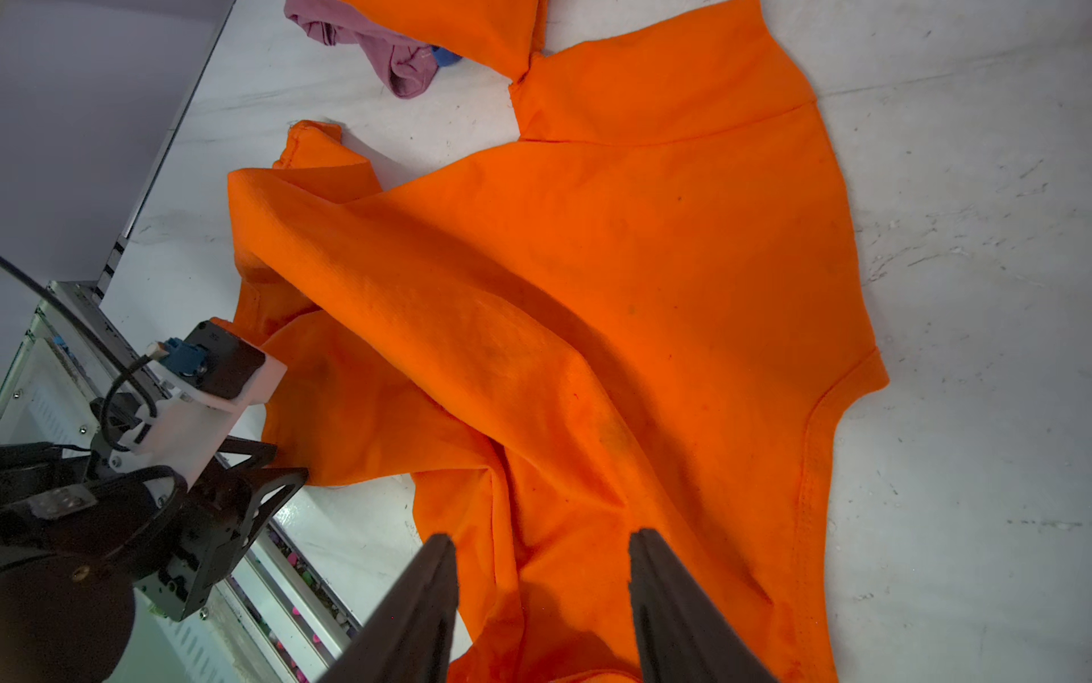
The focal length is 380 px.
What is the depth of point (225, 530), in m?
0.217
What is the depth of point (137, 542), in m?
0.197
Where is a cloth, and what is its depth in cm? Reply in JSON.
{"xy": [574, 328], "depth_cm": 25.3}
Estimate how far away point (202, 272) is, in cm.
38.8
